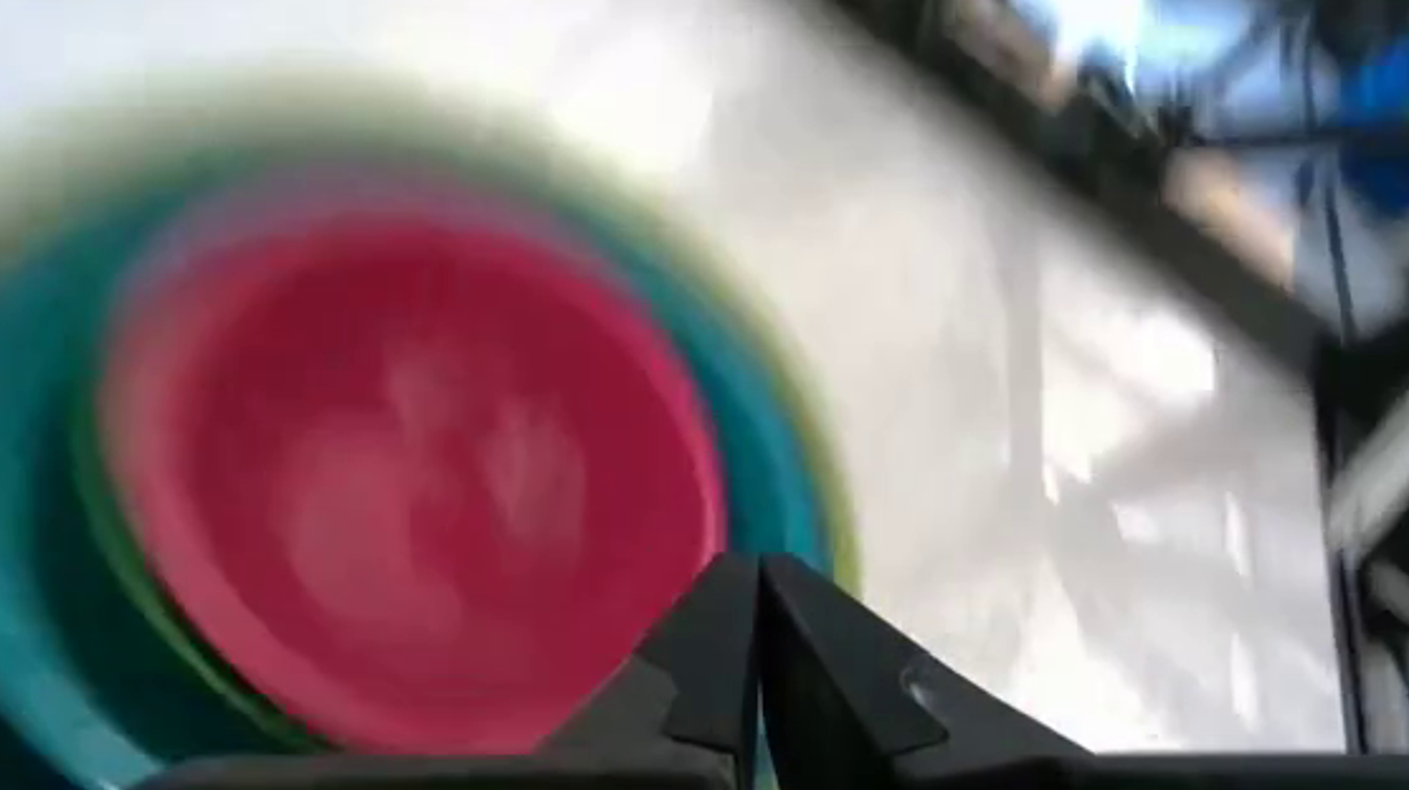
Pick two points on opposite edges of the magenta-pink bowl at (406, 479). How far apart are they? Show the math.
Real span ≈ 10.7 cm
Edges: (214, 645), (590, 269)
Span in pixels = √((590 − 214)² + (645 − 269)²) = 532 px
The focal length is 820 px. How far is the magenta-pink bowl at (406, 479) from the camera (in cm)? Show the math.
Distance from the camera = focal length × real span / span in pixels = 820 × 10.7 / 532 = 16.5 cm
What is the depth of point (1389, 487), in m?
0.410
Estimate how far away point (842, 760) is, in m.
0.068
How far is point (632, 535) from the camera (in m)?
0.181
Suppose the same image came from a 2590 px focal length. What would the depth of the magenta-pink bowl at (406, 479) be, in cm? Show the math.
Distance from the camera = focal length × real span / span in pixels = 2590 × 10.7 / 532 = 52.1 cm
